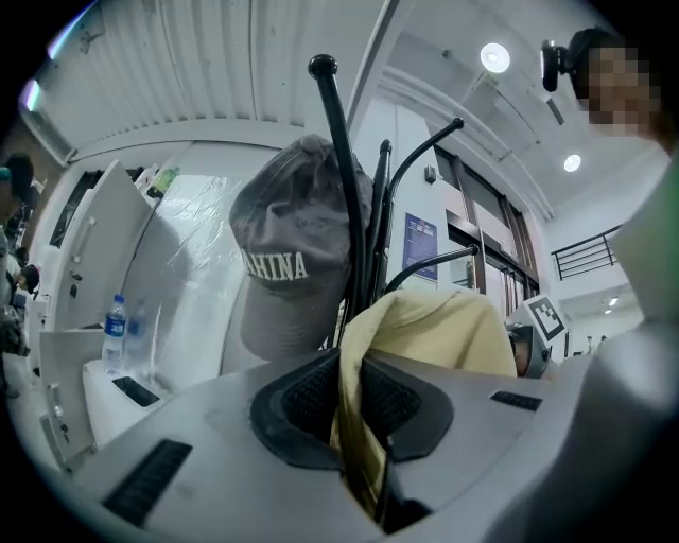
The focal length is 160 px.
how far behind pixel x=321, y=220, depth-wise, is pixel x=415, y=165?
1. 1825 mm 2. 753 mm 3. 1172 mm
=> 3. 1172 mm
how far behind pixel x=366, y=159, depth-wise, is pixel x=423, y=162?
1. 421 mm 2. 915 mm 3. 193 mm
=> 3. 193 mm
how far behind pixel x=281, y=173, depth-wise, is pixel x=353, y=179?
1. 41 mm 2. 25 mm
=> 2. 25 mm
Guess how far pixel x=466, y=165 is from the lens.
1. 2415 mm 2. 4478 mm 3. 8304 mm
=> 1. 2415 mm
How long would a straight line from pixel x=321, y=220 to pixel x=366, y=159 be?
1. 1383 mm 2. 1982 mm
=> 1. 1383 mm
